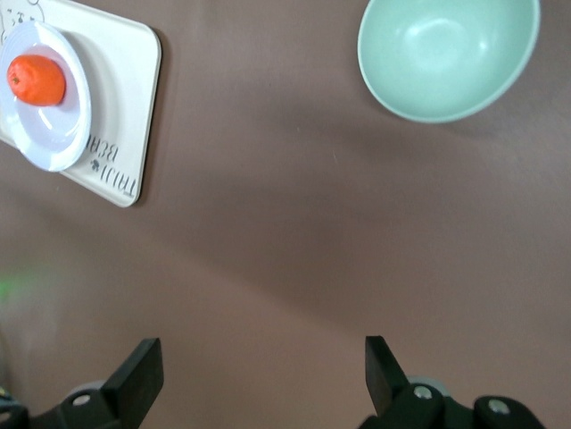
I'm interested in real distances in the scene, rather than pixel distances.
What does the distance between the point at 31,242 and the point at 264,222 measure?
0.556m

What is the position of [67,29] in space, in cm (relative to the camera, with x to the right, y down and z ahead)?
(-33.8, -28.7, 52.6)

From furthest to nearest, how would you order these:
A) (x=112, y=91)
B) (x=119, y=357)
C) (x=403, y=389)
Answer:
(x=119, y=357)
(x=112, y=91)
(x=403, y=389)

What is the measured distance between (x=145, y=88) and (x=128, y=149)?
0.327ft

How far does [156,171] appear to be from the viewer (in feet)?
1.686

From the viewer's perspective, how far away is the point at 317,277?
43.8 cm

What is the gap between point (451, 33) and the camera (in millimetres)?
310

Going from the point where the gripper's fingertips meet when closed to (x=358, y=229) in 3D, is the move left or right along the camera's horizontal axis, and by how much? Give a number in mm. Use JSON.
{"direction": "right", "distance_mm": 93}

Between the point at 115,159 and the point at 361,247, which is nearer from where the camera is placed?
the point at 361,247

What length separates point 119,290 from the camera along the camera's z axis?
0.613m

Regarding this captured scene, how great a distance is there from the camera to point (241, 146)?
44.3 centimetres

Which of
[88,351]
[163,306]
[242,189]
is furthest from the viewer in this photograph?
[88,351]

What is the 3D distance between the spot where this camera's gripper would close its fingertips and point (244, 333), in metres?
0.369

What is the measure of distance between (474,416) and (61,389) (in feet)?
3.138

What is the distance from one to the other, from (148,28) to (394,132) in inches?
13.78

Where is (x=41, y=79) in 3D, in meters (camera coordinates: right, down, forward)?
(-0.367, -0.202, 0.510)

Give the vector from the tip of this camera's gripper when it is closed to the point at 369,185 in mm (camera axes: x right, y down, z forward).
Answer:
(102, -94, 220)

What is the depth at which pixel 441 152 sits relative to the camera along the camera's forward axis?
0.347 metres

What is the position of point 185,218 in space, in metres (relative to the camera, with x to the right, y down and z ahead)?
(-0.151, 0.004, 0.510)

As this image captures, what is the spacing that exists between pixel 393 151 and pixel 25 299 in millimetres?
843

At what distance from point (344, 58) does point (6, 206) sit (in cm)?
74.7

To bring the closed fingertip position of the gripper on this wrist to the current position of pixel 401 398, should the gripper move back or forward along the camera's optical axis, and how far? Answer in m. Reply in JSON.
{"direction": "back", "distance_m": 0.062}

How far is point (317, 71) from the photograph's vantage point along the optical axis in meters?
0.381

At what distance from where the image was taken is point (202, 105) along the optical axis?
1.490 feet

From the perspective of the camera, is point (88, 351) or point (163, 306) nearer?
point (163, 306)

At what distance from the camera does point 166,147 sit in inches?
19.55

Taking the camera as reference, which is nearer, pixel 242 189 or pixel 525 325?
pixel 525 325
